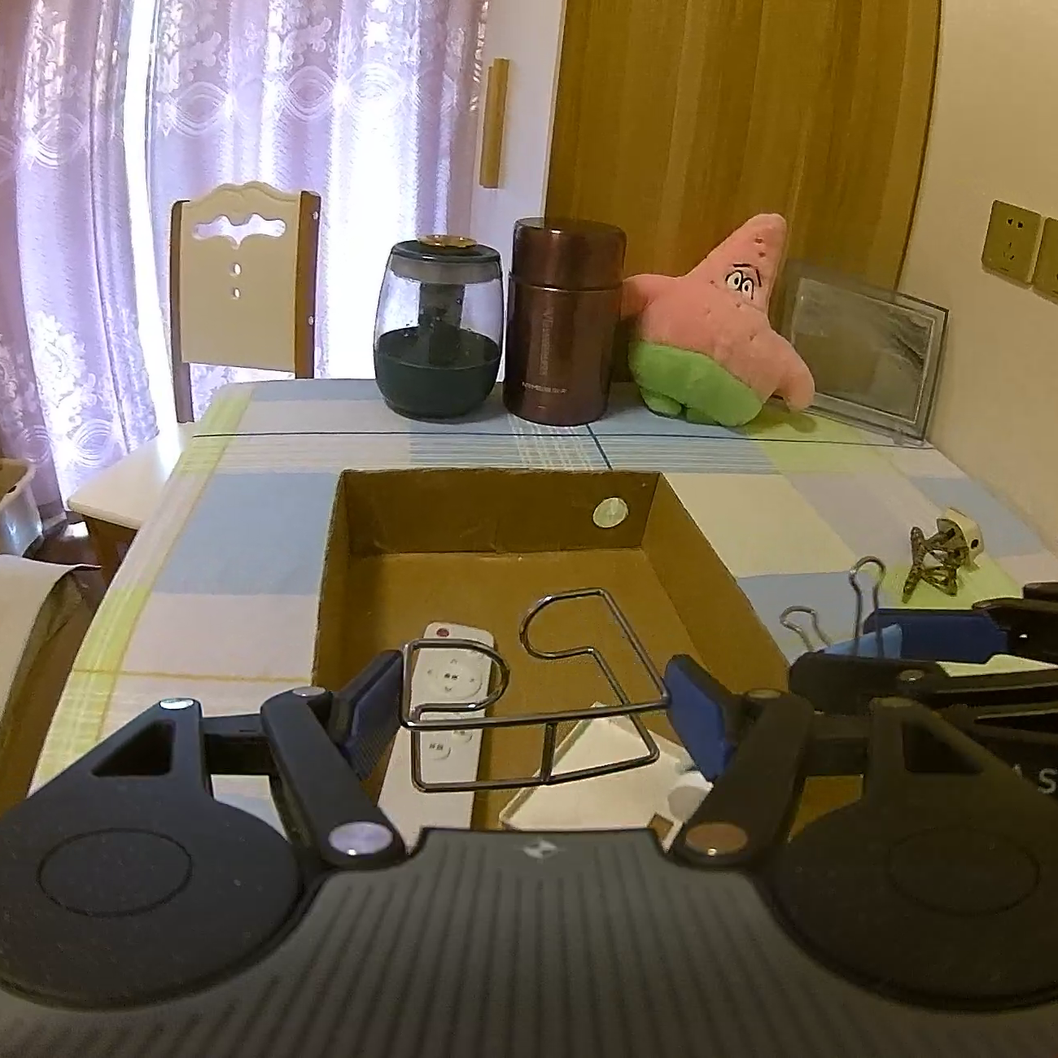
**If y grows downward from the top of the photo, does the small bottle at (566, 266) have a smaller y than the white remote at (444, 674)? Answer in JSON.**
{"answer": "yes"}

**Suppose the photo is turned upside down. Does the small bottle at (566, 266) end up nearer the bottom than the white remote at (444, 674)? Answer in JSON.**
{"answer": "yes"}

